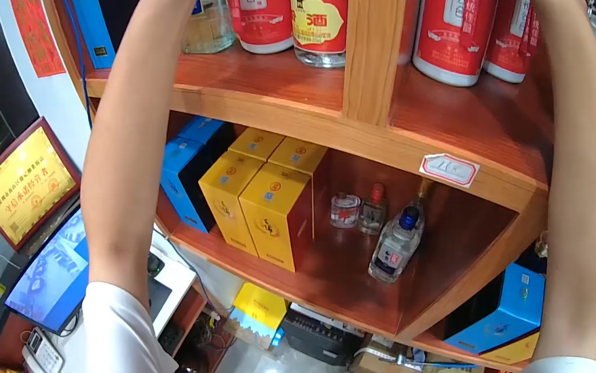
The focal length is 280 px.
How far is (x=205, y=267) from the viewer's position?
1.00 meters

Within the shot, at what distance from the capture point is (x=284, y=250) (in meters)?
0.56

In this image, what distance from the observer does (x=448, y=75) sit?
23.3 cm

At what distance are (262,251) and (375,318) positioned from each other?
29.3 cm

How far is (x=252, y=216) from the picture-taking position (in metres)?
0.52

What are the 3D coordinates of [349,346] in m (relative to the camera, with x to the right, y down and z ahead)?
(0.201, 0.624, 0.968)

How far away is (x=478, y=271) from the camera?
0.25 meters

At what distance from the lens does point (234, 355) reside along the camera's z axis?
1464 mm

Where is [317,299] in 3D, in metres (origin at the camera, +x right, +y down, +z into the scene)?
(0.043, 0.253, 0.603)

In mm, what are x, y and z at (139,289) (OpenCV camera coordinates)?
(-141, 88, 210)

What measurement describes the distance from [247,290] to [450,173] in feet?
4.19

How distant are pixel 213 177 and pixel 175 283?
0.53m

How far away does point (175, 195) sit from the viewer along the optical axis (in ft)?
2.05

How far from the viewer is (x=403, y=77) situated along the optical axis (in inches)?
9.91

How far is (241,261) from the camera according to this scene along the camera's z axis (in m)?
0.69

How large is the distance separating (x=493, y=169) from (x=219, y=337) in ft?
5.24

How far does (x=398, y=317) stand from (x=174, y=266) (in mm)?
735

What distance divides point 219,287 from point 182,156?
0.77 m
